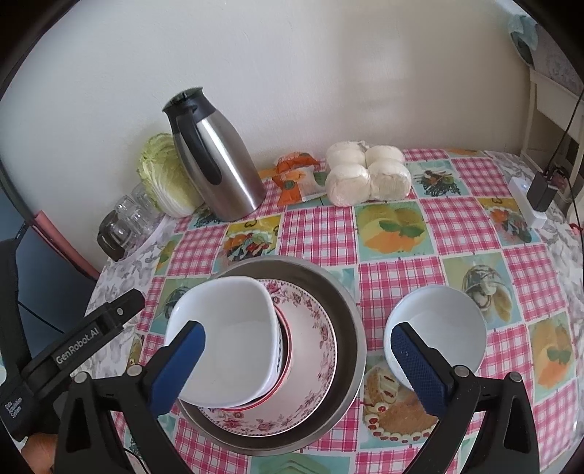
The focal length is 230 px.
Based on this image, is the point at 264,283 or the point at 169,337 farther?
the point at 264,283

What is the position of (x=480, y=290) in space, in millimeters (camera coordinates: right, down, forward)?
(252, 45, 226)

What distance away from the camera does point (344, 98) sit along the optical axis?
1.299 ft

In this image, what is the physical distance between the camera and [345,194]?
13.82 inches

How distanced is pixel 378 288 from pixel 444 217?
17.3 cm

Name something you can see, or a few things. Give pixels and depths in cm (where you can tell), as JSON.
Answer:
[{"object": "plug", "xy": [533, 197]}, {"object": "red-rimmed dish", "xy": [286, 350]}, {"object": "white square bowl", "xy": [226, 328]}, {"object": "floral plate", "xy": [317, 328], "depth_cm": 22.9}, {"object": "steel basin", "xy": [347, 317], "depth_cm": 21.4}, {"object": "orange packet", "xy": [295, 175], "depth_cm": 40.2}]

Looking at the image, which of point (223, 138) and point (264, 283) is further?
point (223, 138)

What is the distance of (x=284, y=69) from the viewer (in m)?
0.349

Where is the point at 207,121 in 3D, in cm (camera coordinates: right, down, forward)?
(-14.6, -22.4, 29.8)

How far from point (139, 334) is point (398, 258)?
1.570 feet

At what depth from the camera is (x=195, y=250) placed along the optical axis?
42.1 cm

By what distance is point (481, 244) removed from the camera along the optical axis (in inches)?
10.16

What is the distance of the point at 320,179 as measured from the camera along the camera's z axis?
41.8cm

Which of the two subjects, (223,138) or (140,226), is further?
(140,226)

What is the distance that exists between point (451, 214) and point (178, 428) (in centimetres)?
54.3

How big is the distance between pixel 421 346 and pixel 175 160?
1.607 feet

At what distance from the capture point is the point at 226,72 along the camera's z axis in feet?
1.146

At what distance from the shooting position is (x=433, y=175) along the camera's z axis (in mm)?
372
